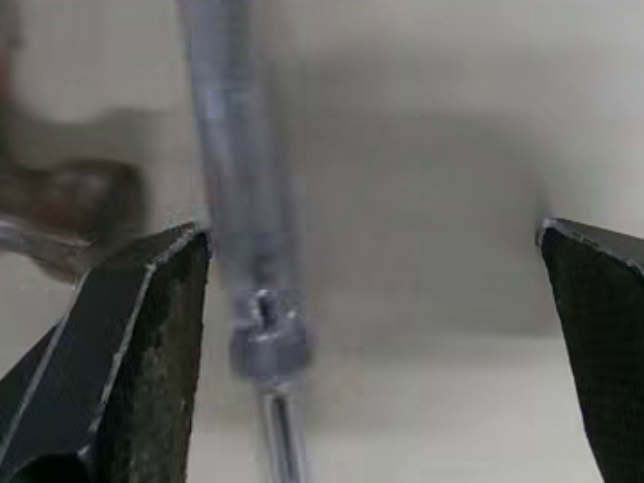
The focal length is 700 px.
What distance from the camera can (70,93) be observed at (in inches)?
4.38

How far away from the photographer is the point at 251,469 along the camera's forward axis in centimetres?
11.4

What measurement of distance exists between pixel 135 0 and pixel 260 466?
77 millimetres

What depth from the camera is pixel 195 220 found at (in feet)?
0.362

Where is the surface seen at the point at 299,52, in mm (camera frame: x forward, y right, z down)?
(105, -4, -29)

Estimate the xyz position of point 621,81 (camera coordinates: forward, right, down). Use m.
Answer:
(0.099, 0.042, -0.023)

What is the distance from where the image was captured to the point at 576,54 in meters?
0.100

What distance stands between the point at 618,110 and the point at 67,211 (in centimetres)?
8.1

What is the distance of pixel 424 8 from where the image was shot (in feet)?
0.335

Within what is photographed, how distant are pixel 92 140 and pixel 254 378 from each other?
4.6cm

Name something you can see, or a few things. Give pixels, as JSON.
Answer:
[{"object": "clear-handled screwdriver", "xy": [226, 133]}]

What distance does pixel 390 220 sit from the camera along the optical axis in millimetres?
106

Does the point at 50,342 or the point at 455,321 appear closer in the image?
the point at 50,342

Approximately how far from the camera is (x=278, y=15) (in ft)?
0.345

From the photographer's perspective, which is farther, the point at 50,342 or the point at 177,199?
the point at 177,199

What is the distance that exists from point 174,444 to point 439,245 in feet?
0.157

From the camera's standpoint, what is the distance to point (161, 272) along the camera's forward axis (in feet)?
0.266
